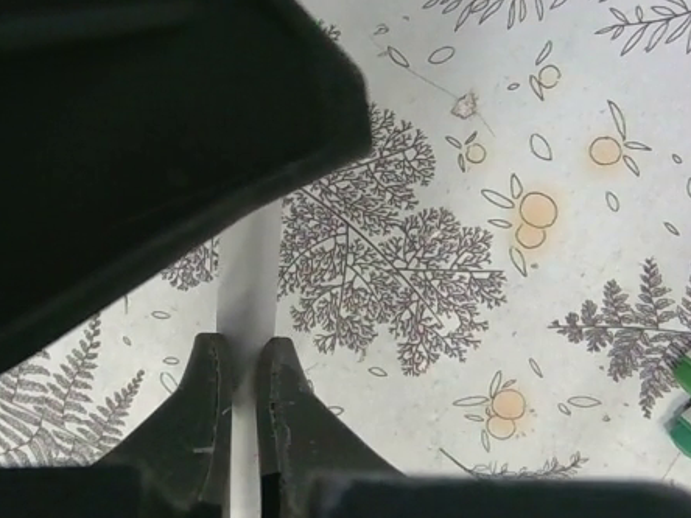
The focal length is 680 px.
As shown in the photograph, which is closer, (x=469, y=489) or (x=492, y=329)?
(x=469, y=489)

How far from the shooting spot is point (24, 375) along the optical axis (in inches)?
8.44

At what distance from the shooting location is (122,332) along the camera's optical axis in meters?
0.211

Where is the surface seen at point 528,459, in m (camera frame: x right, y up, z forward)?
(0.056, -0.063, 0.217)

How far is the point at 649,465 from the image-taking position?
217 millimetres

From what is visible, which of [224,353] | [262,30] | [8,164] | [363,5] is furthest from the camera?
[363,5]

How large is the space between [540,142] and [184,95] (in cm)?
14.8

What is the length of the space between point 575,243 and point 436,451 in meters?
0.076

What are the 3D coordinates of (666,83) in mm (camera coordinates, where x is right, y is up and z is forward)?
(87, 48, 198)

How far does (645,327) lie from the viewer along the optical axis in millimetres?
210

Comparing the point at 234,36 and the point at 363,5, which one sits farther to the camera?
the point at 363,5

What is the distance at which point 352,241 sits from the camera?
8.12 inches

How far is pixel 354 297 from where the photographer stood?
8.23 inches

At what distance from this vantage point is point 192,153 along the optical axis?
0.074 m

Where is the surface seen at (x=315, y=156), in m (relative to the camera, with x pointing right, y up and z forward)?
(-0.004, 0.014, 0.090)

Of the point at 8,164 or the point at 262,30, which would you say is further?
the point at 262,30

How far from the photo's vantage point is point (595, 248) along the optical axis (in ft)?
0.677

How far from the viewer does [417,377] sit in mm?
213

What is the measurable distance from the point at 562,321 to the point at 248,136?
6.04 inches

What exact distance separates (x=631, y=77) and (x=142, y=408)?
0.581ft

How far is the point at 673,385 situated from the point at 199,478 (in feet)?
0.594

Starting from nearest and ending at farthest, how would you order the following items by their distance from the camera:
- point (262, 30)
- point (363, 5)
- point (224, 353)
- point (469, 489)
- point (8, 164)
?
point (469, 489) < point (8, 164) < point (262, 30) < point (224, 353) < point (363, 5)

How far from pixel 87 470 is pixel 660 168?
0.200 m
